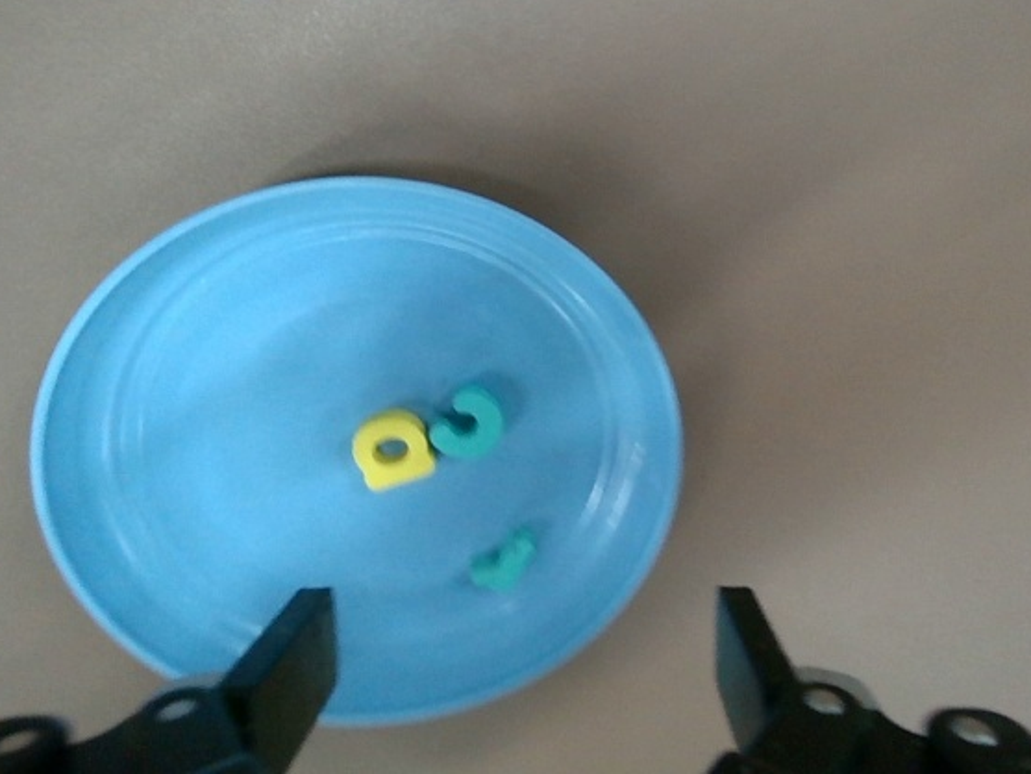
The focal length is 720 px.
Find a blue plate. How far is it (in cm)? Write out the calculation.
Location: (215, 376)
Edges: (54, 355), (662, 537)
Span in pixels = √((662 − 54)² + (537 − 355)²) = 635 px
Real span ≈ 19.7 cm
Depth = focal length × real span ÷ span in pixels = 720 × 19.7 ÷ 635 = 22.3 cm
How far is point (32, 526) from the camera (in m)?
0.234
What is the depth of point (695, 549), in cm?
29.2
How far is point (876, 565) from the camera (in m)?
0.314
